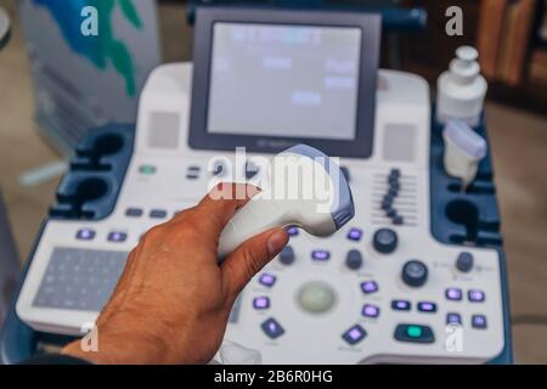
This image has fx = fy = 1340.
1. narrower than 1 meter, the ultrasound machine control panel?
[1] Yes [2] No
[1]
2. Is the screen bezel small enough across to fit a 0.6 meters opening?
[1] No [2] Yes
[2]
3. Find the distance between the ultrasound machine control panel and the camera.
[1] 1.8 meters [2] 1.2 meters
[1]
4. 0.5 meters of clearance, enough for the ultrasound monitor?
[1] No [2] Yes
[2]
